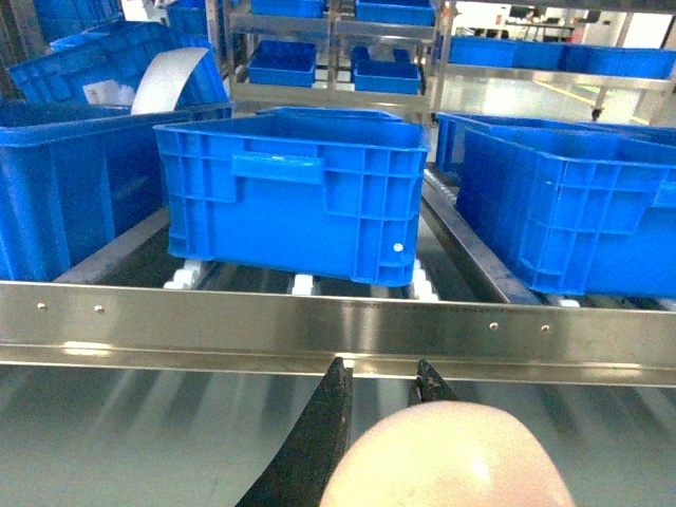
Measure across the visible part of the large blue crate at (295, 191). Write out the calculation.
Physical size: about 29.2 cm
Edge pixels: (167, 177), (418, 206)
Apparent size = sqrt((418 - 167)^2 + (206 - 177)^2) = 253 px
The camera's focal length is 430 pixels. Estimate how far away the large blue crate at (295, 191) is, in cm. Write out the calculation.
Distance = focal length * physical size / apparent size = 430 * 29.2 / 253 = 49.6 cm
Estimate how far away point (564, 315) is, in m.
0.44
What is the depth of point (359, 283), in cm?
50.6
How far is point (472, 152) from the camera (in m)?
0.75
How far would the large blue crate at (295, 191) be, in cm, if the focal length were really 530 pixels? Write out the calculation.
Distance = focal length * physical size / apparent size = 530 * 29.2 / 253 = 61.2 cm
